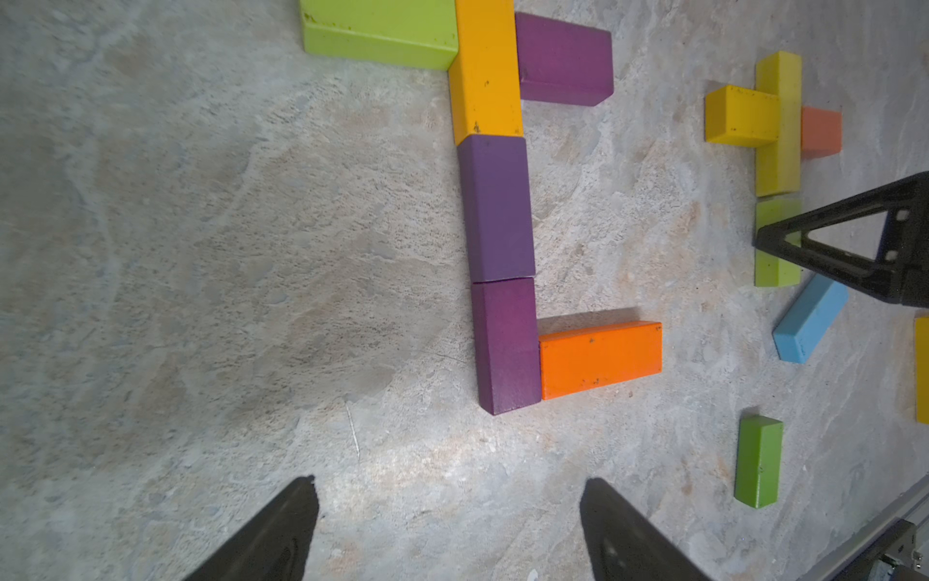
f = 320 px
<question>I'm curious how wide the purple crossbar block @ 491,156 is. Give it in millimetres. Return JSON.</question>
<answer>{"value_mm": 30}</answer>
<question>I'm curious how wide the orange foot block @ 601,356 is. Give it in millimetres. Return JSON.</question>
<answer>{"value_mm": 30}</answer>
